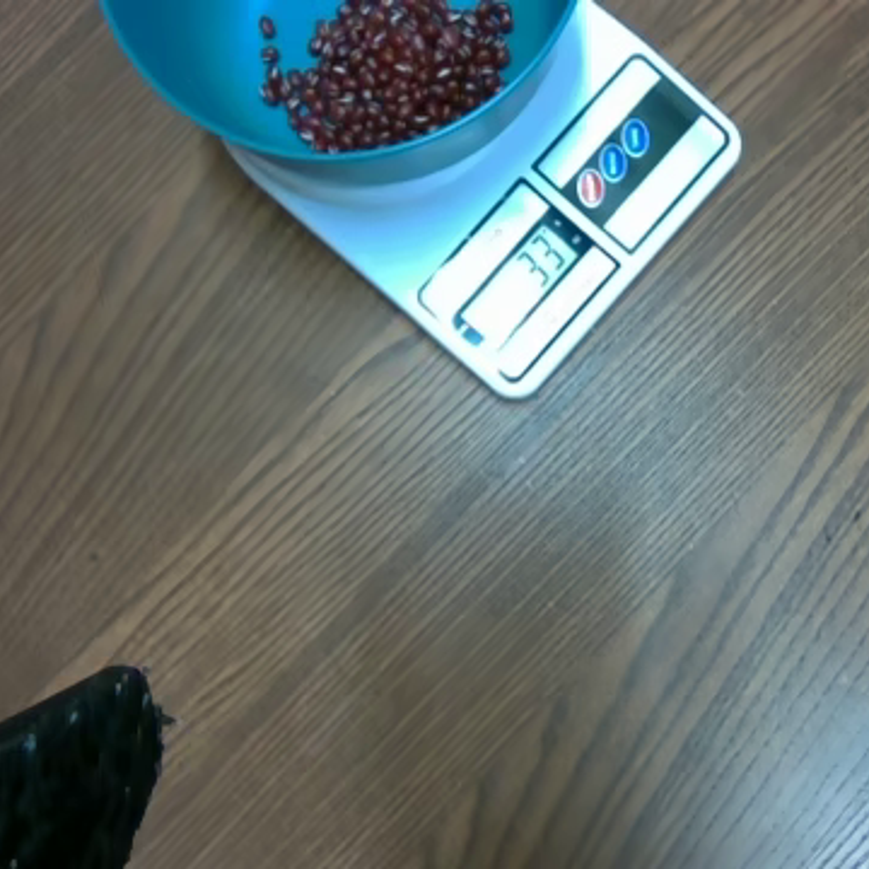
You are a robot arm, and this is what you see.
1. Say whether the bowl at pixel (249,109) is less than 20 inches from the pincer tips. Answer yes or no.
Yes
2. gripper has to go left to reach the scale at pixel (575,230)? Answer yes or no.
No
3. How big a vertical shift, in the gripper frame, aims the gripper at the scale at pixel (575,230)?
Up: 0.2 inches
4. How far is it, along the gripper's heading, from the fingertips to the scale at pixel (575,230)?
Around 10.2 inches
